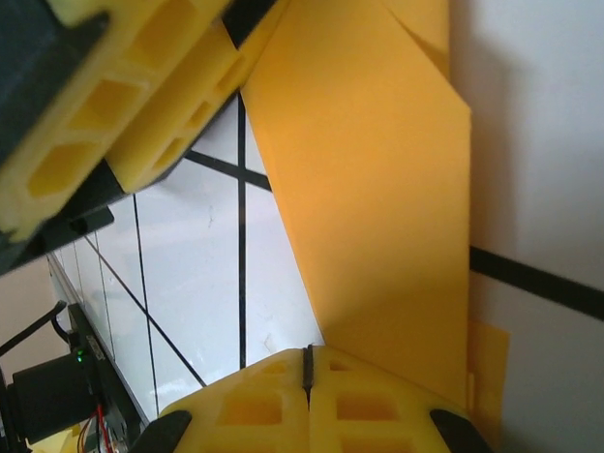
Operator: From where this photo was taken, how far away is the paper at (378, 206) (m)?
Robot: 0.069m
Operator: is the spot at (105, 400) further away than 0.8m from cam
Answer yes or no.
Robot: no
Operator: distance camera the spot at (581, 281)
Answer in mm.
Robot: 50mm
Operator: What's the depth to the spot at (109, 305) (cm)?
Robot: 28.9cm
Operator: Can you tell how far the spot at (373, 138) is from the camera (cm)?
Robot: 6.7cm
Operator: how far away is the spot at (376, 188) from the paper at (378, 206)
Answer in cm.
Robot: 0.3cm
